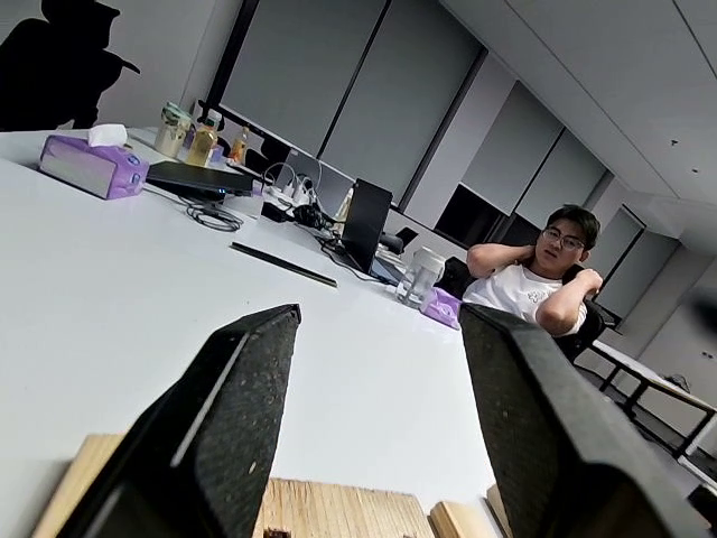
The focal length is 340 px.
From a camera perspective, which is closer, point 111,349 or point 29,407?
point 29,407

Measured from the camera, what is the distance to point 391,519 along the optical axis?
0.223 metres

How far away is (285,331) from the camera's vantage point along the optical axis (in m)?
0.092

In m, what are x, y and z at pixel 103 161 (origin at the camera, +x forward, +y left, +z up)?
(0.503, 0.395, 0.191)

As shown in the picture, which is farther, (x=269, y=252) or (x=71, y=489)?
(x=269, y=252)

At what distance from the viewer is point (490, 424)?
0.080 metres

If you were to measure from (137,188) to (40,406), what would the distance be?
0.513m

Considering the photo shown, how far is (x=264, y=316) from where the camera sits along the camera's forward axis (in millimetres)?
87

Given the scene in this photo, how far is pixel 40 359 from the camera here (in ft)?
0.744

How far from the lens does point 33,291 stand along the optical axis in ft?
0.914

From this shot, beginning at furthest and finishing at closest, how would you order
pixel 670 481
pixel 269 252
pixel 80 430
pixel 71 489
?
pixel 269 252 > pixel 80 430 > pixel 71 489 > pixel 670 481

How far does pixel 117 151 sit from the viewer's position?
1.774 ft

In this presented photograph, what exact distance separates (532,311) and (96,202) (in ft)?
3.888

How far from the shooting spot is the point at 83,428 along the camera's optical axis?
0.199 m

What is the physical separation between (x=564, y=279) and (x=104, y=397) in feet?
4.375

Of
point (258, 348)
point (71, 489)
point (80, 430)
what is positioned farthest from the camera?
point (80, 430)

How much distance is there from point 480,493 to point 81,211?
0.593 m

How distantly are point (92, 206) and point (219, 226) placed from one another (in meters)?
0.223

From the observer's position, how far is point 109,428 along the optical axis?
0.683 feet

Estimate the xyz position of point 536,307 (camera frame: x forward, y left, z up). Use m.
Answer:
(1.150, -0.558, -0.055)

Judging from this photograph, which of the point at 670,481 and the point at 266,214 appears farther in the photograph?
the point at 266,214

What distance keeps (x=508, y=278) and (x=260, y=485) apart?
1290 millimetres

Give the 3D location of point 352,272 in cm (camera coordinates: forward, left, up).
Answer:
(91.4, 4.9, 5.0)
